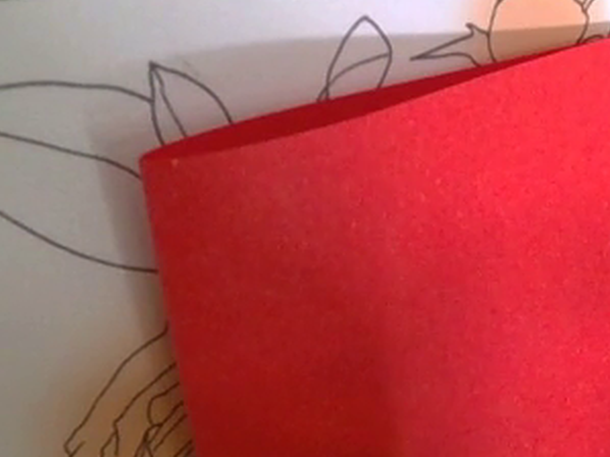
Q1. i need the depth for point (547,411)
Answer in inches. A rough figure will do.
A1. 4 in

Q2. Determine whether point (539,286) or point (133,194) is closer to the camera.
A2. point (133,194)

Q3. distance camera point (305,294)
Answer in inches. A rough figure will do.
A3. 3 in

Q4. please estimate depth for point (247,72)
Answer in inches. A rough figure will do.
A4. 3 in

Q5. Tell me the distance from the camera to point (311,129). Answer in inches. A rough figure will do.
A5. 3 in

